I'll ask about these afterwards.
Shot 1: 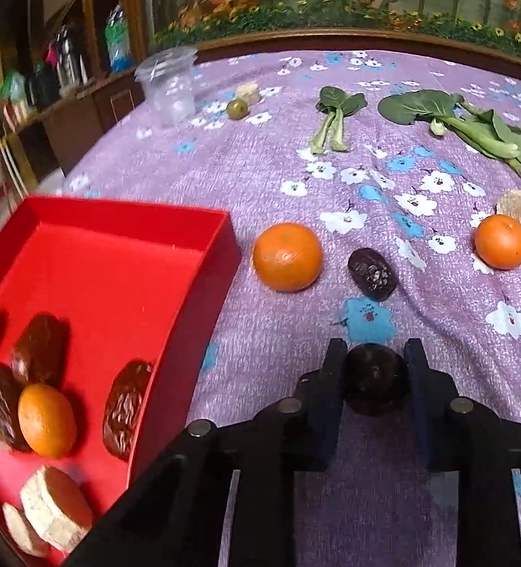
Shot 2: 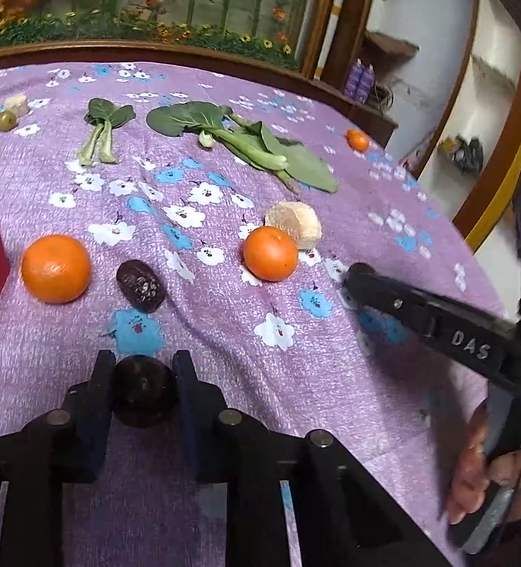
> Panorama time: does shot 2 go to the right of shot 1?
yes
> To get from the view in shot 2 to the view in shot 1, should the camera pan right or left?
left
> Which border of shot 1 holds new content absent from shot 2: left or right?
left
